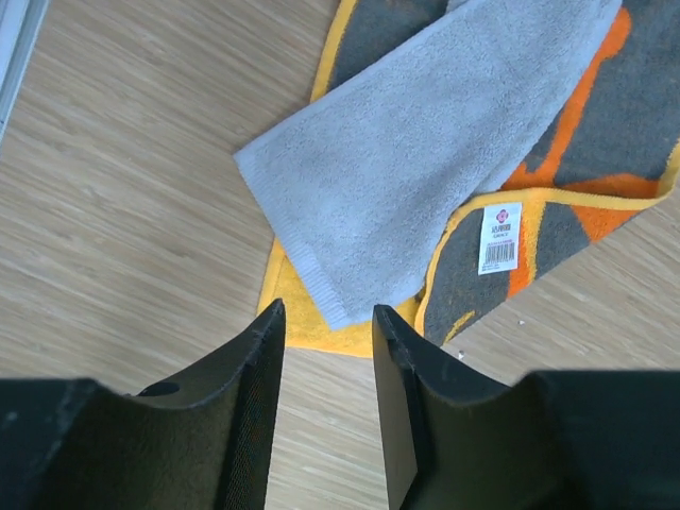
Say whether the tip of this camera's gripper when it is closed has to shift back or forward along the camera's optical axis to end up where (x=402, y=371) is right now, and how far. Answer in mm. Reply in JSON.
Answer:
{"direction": "back", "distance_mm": 65}

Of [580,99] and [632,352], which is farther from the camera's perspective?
[632,352]

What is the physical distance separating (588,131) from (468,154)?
9.3 centimetres

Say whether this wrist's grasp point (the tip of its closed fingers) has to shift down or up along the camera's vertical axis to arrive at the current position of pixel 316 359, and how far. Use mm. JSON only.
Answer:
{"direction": "down", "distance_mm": 58}

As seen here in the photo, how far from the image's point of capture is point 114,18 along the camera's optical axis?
22.8 centimetres

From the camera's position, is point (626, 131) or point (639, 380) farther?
point (626, 131)

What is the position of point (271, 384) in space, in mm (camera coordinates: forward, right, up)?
(112, -19, -34)

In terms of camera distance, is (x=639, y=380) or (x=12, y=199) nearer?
(x=639, y=380)

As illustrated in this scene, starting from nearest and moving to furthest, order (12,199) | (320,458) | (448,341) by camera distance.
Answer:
(12,199) → (448,341) → (320,458)

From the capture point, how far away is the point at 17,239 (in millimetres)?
261

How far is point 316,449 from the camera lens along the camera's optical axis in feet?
1.106

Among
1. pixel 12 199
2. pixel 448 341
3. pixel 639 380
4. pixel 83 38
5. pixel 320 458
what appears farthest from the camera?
pixel 320 458

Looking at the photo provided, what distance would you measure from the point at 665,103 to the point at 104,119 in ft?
1.155

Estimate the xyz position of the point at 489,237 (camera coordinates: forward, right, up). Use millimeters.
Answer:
(276, 98, 13)

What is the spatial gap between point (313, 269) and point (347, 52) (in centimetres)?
13.3

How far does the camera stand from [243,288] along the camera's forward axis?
28.6 cm

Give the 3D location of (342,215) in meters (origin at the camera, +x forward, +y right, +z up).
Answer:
(0.262, 0.001, 0.026)

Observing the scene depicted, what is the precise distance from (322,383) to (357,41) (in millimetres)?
235

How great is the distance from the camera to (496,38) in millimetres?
229

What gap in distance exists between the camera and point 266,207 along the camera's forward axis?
267 millimetres

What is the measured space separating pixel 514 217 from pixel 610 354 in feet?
0.518

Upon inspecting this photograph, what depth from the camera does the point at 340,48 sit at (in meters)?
0.243

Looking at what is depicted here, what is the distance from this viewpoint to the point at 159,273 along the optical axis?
277 millimetres

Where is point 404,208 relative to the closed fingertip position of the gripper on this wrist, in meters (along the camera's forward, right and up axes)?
(0.106, 0.042, 0.048)

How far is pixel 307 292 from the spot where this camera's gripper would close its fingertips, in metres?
0.142

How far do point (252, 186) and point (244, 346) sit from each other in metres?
0.181

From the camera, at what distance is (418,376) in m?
0.079
